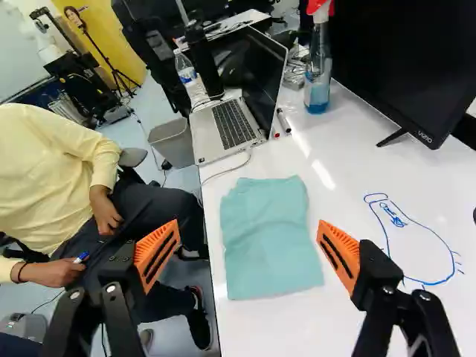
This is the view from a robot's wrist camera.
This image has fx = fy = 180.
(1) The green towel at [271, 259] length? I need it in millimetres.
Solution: 235
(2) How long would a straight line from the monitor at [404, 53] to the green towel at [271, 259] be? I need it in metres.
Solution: 0.449
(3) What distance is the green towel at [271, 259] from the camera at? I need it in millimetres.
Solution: 312
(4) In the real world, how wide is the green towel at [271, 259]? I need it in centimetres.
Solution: 16.6
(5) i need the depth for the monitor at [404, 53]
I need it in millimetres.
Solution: 319
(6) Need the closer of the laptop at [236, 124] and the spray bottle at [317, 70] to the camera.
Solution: spray bottle
